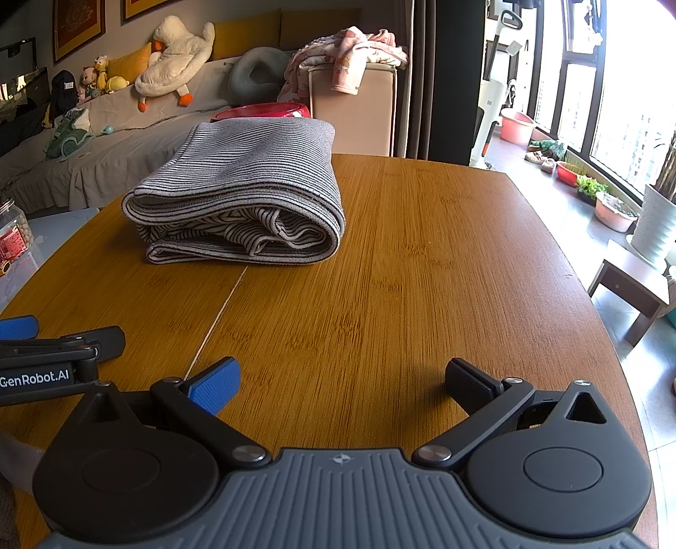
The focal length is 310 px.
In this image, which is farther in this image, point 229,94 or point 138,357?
point 229,94

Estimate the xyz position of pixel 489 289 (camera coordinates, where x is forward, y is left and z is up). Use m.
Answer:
(0.207, -0.104, -0.001)

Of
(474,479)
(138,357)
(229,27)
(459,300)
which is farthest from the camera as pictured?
(229,27)

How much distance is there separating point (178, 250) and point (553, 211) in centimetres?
197.9

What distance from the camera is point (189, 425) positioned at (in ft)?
0.22

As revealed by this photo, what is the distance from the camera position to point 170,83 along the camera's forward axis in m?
1.20

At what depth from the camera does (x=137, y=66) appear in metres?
1.26

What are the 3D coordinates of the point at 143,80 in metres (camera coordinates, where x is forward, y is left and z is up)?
(1.187, 1.076, 1.121)

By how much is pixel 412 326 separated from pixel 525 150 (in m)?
3.33

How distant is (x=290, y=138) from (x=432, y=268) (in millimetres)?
159

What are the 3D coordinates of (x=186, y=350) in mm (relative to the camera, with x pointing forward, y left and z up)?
(167, 90, -36)

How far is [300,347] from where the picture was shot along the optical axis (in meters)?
0.17

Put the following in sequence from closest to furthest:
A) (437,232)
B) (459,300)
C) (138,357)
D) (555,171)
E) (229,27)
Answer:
(138,357) → (459,300) → (437,232) → (229,27) → (555,171)

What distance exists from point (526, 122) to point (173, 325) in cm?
381.3

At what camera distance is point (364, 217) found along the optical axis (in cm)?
28.0

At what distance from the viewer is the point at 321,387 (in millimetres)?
152

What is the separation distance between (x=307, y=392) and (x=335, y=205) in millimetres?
123

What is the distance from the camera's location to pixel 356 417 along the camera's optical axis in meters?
0.14

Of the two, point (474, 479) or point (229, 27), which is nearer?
point (474, 479)

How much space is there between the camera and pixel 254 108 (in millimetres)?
655

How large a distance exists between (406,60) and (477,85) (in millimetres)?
501

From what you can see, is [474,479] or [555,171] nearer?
[474,479]

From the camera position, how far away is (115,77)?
4.100ft
